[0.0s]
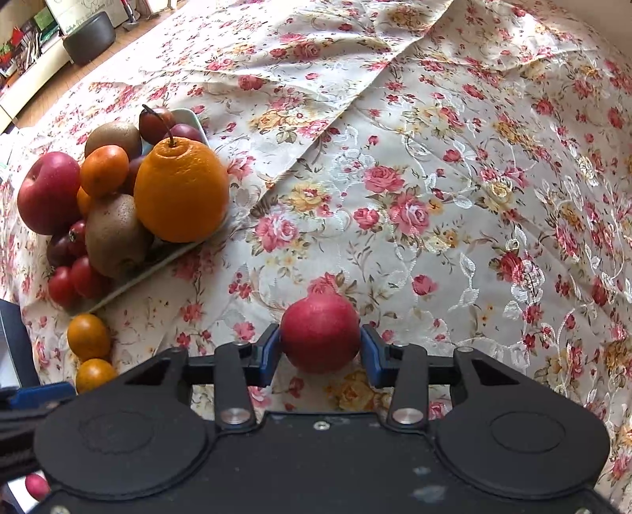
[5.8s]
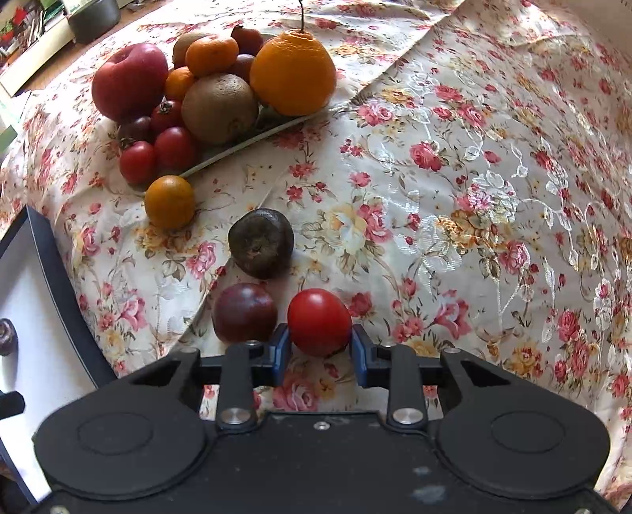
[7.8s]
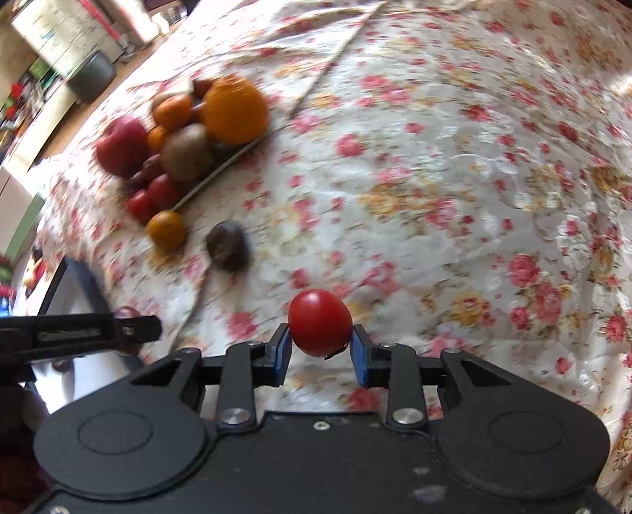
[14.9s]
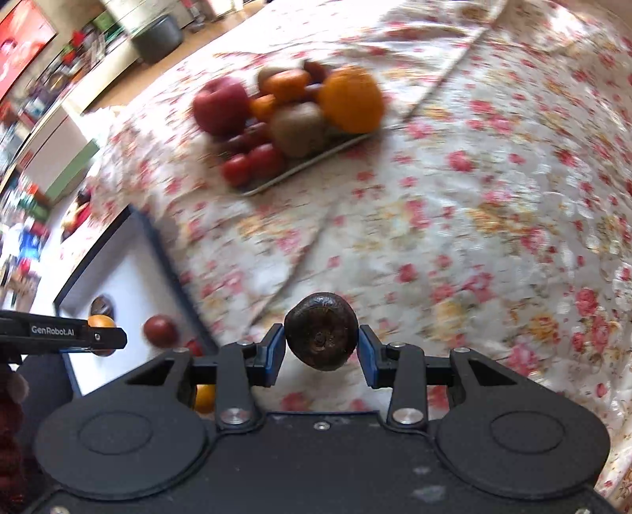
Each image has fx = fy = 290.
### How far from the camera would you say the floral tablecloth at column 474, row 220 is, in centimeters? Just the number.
21.4

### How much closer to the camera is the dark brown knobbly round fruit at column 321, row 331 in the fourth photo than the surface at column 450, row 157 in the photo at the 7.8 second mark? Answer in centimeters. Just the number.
8.3

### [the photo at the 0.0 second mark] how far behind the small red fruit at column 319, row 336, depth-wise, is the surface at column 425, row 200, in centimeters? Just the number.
7.0

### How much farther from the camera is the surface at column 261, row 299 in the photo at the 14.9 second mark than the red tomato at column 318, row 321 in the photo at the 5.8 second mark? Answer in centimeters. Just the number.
11.1

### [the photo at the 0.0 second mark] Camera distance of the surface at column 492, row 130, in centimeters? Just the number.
21.7

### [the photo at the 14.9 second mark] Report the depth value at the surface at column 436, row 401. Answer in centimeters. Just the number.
17.4

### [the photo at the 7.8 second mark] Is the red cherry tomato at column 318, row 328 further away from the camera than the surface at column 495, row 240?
nope

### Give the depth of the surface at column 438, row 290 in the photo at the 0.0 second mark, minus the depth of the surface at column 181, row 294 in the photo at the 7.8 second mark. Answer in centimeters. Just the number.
-6.5

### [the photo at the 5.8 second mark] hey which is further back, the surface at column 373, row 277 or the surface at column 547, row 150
surface at column 547, row 150

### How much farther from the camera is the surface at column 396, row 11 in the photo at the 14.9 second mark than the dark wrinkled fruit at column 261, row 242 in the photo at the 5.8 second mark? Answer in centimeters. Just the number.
16.7

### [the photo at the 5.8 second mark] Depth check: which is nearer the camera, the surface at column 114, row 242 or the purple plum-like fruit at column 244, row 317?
purple plum-like fruit at column 244, row 317

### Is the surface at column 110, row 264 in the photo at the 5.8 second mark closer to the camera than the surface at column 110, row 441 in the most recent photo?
nope

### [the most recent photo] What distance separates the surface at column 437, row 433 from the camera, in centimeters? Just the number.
4.9

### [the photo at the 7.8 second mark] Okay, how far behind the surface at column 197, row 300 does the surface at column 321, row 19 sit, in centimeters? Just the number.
8.7

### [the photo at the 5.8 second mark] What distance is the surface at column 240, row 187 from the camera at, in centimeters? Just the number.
19.8

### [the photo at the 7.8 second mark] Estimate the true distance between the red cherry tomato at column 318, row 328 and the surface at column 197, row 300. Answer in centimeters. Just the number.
14.8

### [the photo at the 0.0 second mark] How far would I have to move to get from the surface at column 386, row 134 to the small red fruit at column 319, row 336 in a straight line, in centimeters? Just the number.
16.6

